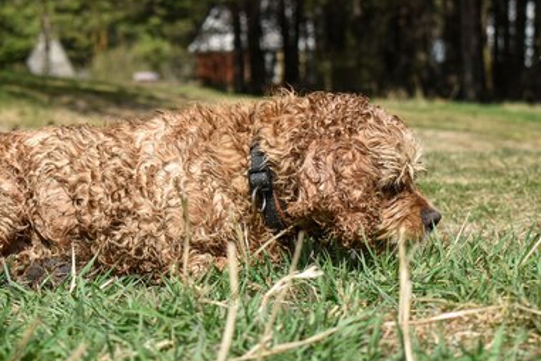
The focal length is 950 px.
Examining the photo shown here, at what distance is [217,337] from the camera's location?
327cm

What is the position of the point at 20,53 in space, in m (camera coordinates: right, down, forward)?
(-12.58, -6.39, 47.44)

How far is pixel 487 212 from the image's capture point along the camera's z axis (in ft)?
22.5

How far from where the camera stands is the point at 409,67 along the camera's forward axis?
35.8m

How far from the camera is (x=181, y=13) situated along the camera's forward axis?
45.1 metres

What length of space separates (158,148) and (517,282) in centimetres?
177

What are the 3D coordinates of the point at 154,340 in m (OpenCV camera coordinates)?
(-0.40, 0.55, 3.27)

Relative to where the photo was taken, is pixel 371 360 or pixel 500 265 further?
pixel 500 265

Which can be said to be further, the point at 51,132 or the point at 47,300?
the point at 51,132

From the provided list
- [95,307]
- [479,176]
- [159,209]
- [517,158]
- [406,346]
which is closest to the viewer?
[406,346]

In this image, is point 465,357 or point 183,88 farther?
point 183,88

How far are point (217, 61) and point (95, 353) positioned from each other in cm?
5253

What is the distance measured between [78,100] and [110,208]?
1571 centimetres

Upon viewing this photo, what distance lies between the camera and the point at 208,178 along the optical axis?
173 inches

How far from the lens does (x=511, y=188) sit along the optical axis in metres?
8.24

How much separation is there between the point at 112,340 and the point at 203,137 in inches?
60.2

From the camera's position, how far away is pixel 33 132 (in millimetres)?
4853

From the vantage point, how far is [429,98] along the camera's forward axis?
31489 mm

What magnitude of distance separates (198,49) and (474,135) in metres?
34.3

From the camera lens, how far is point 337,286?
3.83 m

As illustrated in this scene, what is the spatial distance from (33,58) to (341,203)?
4549cm

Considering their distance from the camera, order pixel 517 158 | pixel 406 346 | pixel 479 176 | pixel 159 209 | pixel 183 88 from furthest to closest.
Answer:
pixel 183 88, pixel 517 158, pixel 479 176, pixel 159 209, pixel 406 346

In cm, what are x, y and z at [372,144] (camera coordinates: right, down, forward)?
(46, -16, 431)
